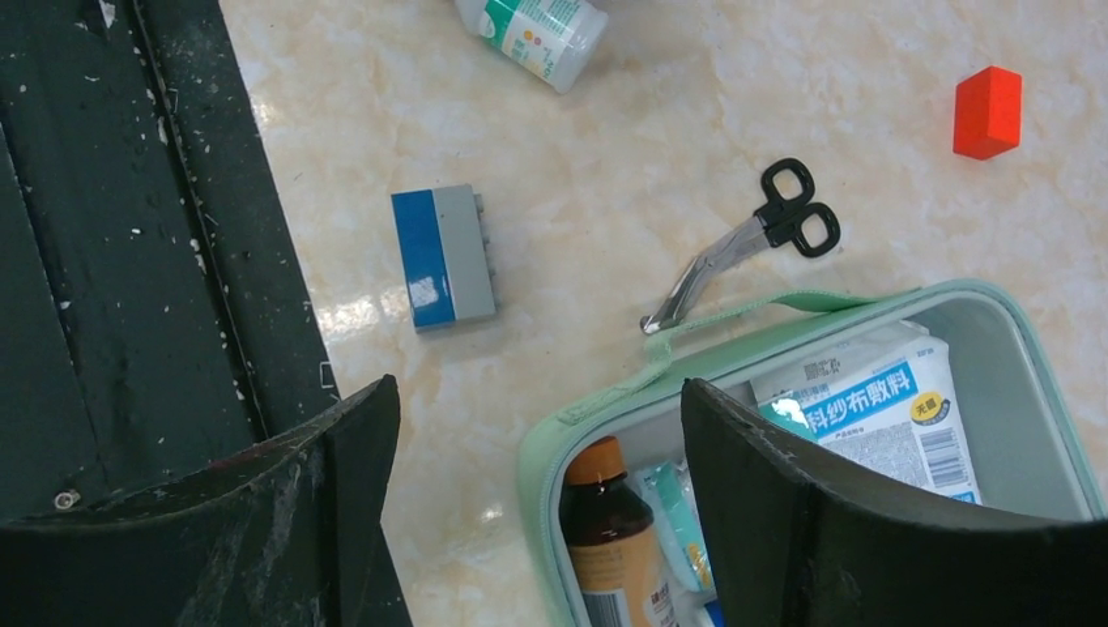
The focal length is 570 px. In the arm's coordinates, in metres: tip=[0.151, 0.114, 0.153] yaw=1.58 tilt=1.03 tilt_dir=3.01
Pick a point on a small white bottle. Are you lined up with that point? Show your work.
Small white bottle: at (544, 32)
Spot straight below the gripper: (479, 396)
Gap right in the picture: about 0.024 m
Gap up in the picture: about 0.178 m
Picture right, in the arm's axes = (cos(yaw), sin(yaw)) = (cos(1.58), sin(1.58)) = (-0.009, 1.000)
Picture up, in the arm's axes = (-sin(yaw), cos(yaw)) = (-1.000, -0.009)
Move = gap right * picture right + gap up * picture up = 0.024 * (-0.009, 1.000) + 0.178 * (-1.000, -0.009) = (-0.178, 0.022) m
New position = tip + move = (0.151, 0.114) + (-0.178, 0.022) = (-0.027, 0.136) m
Distance to move = sqrt((-0.178)^2 + 0.022^2) = 0.179 m
Lined up (within 0.02 m)? 0.179 >= 0.02, so no
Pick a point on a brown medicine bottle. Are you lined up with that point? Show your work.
Brown medicine bottle: at (605, 512)
Spot straight below the gripper: (479, 396)
Gap right in the picture: about 0.054 m
Gap up in the picture: about -0.052 m
Picture right, in the arm's axes = (cos(yaw), sin(yaw)) = (cos(1.58), sin(1.58)) = (-0.009, 1.000)
Picture up, in the arm's axes = (-sin(yaw), cos(yaw)) = (-1.000, -0.009)
Move = gap right * picture right + gap up * picture up = 0.054 * (-0.009, 1.000) + (-0.052) * (-1.000, -0.009) = (0.052, 0.054) m
New position = tip + move = (0.151, 0.114) + (0.052, 0.054) = (0.203, 0.168) m
Distance to move = sqrt(0.052^2 + 0.054^2) = 0.075 m
Lined up (within 0.02 m)? 0.075 >= 0.02, so no
